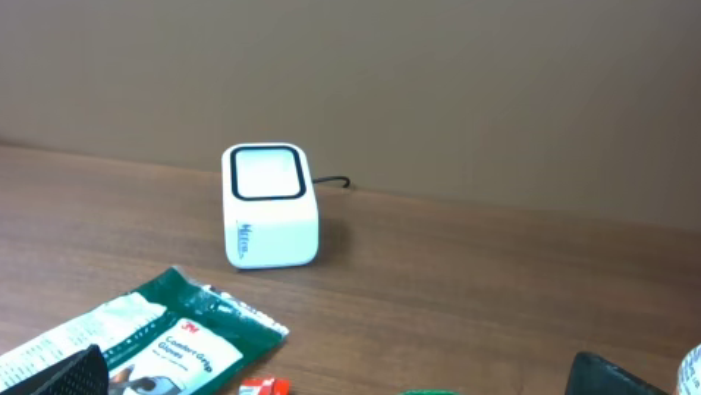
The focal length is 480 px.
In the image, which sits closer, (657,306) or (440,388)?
(440,388)

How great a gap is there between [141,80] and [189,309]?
15.21 inches

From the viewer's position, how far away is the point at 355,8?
0.552 m

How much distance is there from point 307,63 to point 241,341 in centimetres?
36.1

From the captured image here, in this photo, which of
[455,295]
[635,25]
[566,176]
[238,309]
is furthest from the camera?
[566,176]

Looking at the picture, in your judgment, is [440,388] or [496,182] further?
[496,182]

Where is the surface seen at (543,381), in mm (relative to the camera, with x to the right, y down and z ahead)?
(142, 135, 351)

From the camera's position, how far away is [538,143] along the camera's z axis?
58.3 centimetres

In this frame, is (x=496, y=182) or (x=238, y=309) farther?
(x=496, y=182)

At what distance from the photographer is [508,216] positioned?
1.961 ft

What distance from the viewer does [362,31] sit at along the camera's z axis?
0.562 meters

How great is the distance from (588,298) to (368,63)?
1.149ft

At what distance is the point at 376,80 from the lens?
0.584 m

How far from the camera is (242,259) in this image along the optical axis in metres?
0.449

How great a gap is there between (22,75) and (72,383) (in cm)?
75.0

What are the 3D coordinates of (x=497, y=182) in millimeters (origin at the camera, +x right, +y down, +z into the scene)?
(188, -19, 613)

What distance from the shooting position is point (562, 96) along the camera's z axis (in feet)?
1.822

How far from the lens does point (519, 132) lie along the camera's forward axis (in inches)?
22.90

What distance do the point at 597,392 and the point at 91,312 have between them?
378 mm

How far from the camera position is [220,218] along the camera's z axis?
547mm

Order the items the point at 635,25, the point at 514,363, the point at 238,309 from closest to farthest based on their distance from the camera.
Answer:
1. the point at 514,363
2. the point at 238,309
3. the point at 635,25

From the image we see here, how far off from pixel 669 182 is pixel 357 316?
0.431 m

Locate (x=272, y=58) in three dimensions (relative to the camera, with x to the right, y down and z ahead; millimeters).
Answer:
(-98, -175, 594)
